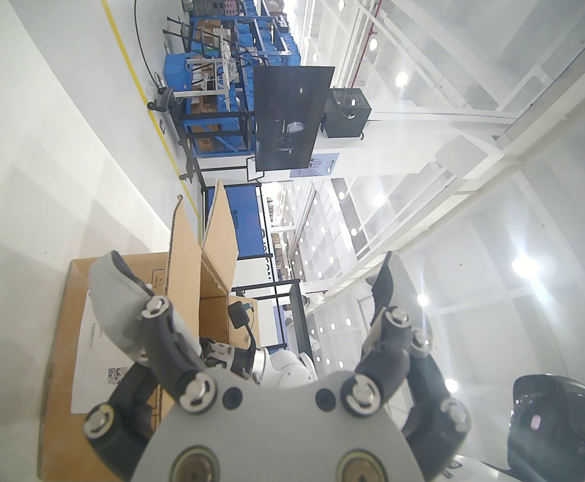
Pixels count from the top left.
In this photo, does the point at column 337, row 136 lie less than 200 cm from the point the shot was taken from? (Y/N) N.
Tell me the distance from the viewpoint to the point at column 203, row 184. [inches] It's roughly 153.0 in from the lens.
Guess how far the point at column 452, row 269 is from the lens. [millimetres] I'd say 4131 mm.
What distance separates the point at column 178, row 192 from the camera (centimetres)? The point at column 178, row 192 sits about 270.5 cm away.
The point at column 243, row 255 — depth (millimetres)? It's about 3606 mm away.
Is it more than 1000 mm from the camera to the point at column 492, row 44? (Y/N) Y.
